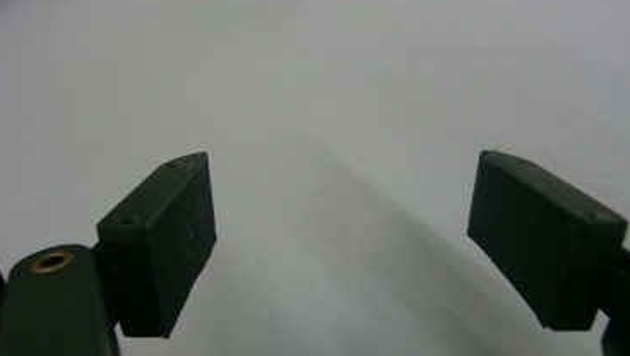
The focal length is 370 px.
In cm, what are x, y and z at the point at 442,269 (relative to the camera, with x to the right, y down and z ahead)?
(4.3, 3.1, 12.5)

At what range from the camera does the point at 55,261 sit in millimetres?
70

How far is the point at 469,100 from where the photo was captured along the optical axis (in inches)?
5.99

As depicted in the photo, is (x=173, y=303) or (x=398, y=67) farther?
(x=398, y=67)

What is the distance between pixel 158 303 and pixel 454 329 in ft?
0.295

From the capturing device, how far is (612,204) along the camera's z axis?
12.0cm

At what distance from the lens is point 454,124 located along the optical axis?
0.489 ft

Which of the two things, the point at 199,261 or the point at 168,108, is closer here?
the point at 199,261

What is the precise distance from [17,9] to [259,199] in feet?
0.948

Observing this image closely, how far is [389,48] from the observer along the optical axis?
0.576 feet

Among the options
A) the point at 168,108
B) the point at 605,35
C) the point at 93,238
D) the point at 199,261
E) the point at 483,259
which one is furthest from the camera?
the point at 168,108

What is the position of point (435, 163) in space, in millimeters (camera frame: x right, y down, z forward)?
(47, -6, 143)

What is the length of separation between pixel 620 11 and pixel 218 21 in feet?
0.640

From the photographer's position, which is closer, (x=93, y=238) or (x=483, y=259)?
(x=483, y=259)

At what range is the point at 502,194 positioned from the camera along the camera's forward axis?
8.8 cm

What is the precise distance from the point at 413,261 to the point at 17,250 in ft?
0.614

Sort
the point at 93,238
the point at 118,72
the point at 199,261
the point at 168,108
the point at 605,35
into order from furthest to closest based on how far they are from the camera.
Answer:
the point at 118,72
the point at 168,108
the point at 93,238
the point at 605,35
the point at 199,261

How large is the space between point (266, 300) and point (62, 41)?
0.240 m

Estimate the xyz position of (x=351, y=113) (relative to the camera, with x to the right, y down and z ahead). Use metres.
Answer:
(0.016, -0.028, 0.165)

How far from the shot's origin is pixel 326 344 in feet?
0.408

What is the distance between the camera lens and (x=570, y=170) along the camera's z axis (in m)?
0.129

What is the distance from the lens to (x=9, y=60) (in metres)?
0.263

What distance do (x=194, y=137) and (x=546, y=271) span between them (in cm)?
15.6
